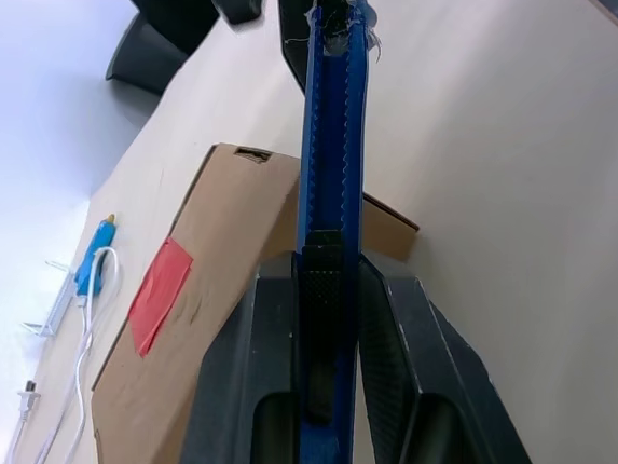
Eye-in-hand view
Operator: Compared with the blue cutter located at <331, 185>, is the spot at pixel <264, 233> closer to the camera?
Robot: No
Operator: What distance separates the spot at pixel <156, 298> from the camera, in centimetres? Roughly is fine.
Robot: Somewhere near 20 cm.
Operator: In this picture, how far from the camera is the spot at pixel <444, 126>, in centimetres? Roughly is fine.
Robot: Around 21 cm.
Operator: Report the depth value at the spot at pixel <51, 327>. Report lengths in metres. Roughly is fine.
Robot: About 0.69 m.
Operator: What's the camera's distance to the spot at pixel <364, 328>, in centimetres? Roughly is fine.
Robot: Maybe 8 cm.
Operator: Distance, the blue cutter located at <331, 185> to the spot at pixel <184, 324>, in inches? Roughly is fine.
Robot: Estimated: 4 in.
